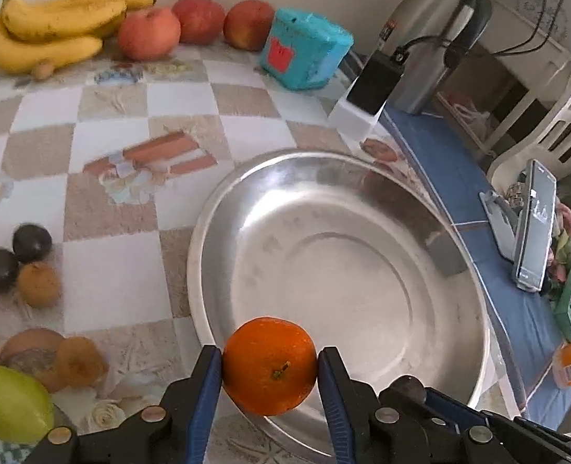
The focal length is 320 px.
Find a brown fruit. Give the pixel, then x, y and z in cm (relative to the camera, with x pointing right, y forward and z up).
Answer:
(39,284), at (-13.1, 13.3, -2.4)

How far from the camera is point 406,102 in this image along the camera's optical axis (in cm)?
45.2

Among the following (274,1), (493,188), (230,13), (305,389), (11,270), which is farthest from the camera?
(493,188)

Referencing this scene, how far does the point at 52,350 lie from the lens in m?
0.134

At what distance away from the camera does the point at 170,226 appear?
0.670 feet

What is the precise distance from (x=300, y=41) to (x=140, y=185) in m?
0.234

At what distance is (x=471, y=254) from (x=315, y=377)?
281 millimetres

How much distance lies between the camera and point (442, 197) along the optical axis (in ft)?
1.152

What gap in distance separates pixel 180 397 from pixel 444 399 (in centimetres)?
14.9

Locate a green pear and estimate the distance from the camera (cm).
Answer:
[5, 403], 8.5 cm

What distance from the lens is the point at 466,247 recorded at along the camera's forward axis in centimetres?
31.8

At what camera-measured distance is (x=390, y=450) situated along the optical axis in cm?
6.0

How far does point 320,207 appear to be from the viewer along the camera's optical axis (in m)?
0.260

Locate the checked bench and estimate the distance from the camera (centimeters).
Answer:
[136, 122], 24.5 centimeters

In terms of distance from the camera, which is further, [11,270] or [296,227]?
[296,227]

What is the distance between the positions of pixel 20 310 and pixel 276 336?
15.5 cm

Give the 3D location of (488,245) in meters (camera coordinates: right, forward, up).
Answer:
(0.255, 0.343, -0.009)

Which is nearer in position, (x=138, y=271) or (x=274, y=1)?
(x=138, y=271)

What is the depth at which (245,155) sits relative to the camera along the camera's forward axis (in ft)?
0.867

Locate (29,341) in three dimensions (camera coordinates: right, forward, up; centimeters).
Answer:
(-14.4, 13.0, -5.8)
